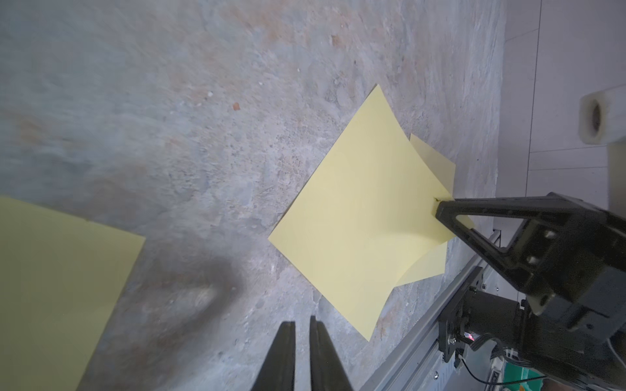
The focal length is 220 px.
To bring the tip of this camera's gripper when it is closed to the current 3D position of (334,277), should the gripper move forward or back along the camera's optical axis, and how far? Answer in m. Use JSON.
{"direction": "forward", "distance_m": 0.055}

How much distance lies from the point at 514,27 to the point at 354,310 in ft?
2.200

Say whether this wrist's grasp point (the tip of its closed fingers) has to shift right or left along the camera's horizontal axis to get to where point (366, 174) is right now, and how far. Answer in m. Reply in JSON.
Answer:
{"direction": "right", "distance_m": 0.047}

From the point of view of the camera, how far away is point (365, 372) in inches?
7.42

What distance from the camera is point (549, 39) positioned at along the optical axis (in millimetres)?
441

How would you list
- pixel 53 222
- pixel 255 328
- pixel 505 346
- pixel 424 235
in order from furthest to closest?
pixel 505 346 → pixel 424 235 → pixel 255 328 → pixel 53 222

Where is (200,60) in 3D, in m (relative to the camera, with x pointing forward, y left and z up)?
(0.088, 0.042, 0.054)

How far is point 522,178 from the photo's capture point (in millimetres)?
499

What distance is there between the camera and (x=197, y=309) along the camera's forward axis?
0.094 metres

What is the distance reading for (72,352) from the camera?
2.74 inches

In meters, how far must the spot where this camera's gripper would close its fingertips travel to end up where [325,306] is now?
0.055

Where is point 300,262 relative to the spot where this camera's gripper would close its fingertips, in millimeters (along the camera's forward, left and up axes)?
(34, 3, 17)

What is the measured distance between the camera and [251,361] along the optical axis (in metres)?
0.113

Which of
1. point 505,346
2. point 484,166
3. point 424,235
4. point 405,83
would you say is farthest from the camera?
point 484,166

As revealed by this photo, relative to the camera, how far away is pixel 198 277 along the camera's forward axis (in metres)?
0.093

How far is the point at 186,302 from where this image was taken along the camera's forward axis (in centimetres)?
9.1

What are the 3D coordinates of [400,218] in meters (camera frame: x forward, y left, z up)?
(0.203, -0.089, -0.013)

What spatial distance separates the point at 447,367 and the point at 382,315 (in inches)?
9.22

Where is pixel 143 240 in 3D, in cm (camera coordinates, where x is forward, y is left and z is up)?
(8.0, 5.9, -1.3)

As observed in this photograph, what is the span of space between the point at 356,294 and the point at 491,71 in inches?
18.83

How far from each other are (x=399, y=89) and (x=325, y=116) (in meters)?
0.099

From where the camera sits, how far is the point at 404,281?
0.734ft

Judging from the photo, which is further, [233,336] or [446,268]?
[446,268]

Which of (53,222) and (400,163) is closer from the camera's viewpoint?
(53,222)

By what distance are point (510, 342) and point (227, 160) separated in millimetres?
408

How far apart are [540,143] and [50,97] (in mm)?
722

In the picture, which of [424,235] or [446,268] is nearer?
[424,235]
